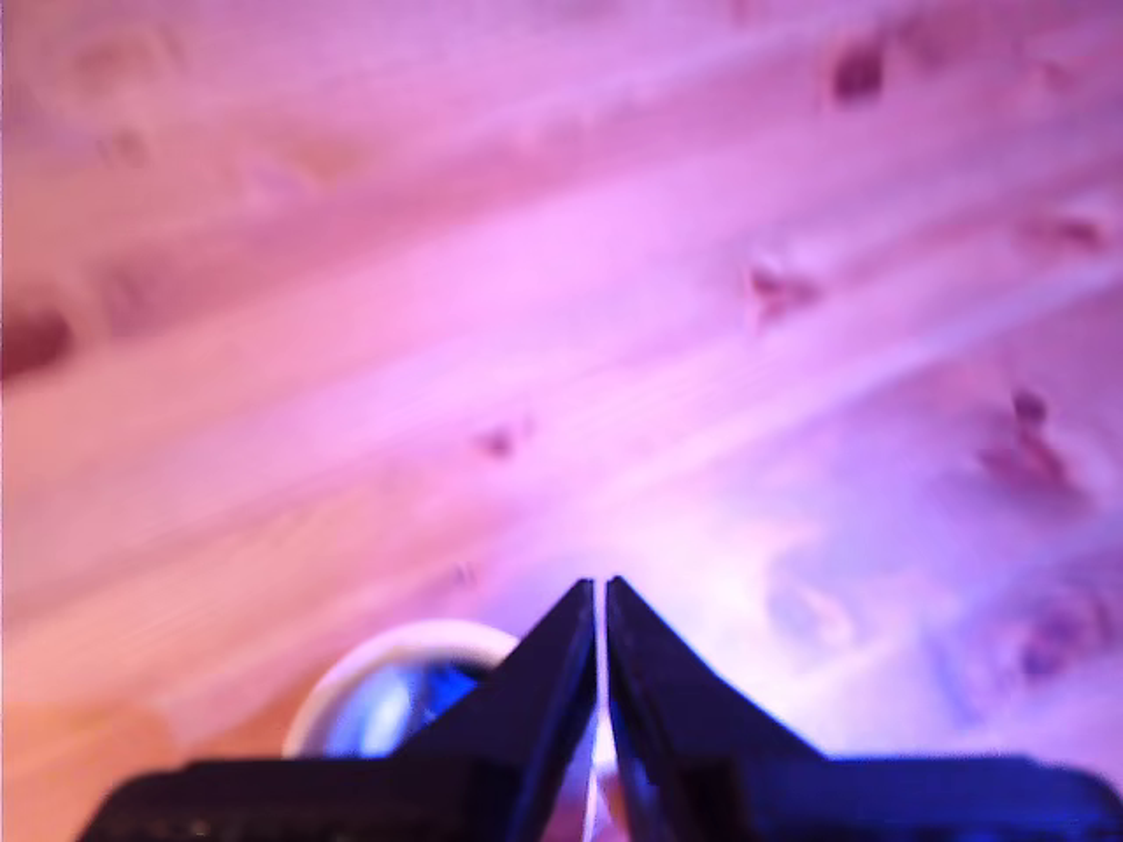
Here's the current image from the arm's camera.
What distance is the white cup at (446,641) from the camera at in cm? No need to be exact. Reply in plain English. The white cup at (446,641) sits about 22 centimetres away.
